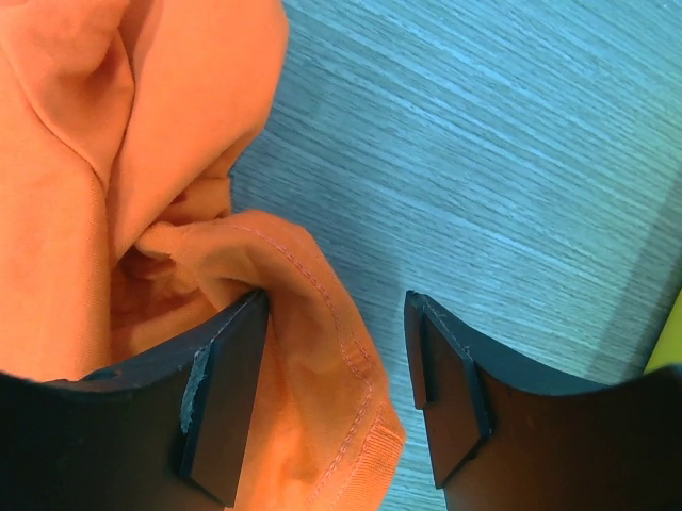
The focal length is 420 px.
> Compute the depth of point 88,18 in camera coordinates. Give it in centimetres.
The depth of point 88,18 is 11.2 cm.
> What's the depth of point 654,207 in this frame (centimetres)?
The z-distance from the camera to point 654,207 is 19.3 cm.
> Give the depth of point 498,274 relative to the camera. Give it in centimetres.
The camera sees point 498,274 at a depth of 17.7 cm.
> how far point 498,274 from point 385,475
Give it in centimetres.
Measured point to point, point 498,274 and point 385,475 are 9.2 cm apart.
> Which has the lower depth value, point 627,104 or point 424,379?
Of point 627,104 and point 424,379, nearest the camera position is point 424,379.
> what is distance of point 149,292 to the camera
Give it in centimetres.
Point 149,292 is at a depth of 13.9 cm.
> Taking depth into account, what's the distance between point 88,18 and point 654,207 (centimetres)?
The direct distance between point 88,18 and point 654,207 works out to 23.4 cm.
